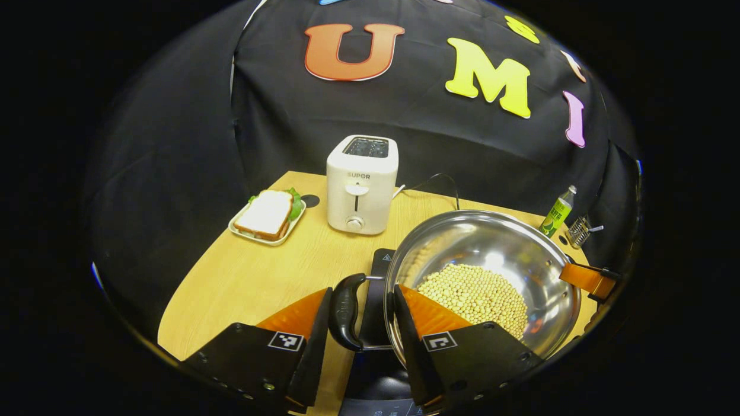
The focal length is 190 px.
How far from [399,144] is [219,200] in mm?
631

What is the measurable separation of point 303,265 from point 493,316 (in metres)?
0.278

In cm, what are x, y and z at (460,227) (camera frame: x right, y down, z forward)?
(11.0, 2.7, 21.2)

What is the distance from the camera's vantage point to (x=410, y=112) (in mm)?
489

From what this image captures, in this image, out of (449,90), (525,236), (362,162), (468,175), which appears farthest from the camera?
(468,175)

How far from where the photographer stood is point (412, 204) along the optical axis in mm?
481

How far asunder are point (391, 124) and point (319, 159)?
260 millimetres

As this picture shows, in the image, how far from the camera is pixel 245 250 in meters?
0.276

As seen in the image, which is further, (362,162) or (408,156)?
(408,156)

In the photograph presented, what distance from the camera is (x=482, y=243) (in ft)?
0.701

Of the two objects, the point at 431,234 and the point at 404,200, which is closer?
the point at 431,234

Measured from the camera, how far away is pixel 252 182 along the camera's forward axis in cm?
61.6

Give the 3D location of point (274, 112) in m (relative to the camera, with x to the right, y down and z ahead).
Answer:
(-0.305, -0.348, 0.479)

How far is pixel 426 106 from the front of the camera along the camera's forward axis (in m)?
0.473

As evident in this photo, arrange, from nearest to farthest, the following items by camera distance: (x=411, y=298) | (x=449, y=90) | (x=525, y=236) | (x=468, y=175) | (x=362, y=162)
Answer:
(x=411, y=298), (x=525, y=236), (x=362, y=162), (x=449, y=90), (x=468, y=175)

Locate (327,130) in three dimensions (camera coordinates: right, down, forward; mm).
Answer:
(-131, -270, 528)

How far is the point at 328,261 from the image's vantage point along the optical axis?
292 mm

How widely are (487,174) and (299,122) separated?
2.164 feet

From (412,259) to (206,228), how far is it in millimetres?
665

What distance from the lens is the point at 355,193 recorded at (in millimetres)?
288

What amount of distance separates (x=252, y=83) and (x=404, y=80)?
481 mm

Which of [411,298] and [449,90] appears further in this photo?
[449,90]

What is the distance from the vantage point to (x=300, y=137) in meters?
0.542
